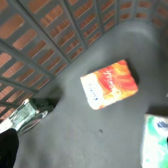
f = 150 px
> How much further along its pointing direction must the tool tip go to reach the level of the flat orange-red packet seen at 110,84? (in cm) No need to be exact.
I'd say 13 cm.
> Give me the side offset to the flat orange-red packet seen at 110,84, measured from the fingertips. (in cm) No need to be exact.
3 cm to the right to line up with the flat orange-red packet seen at 110,84.
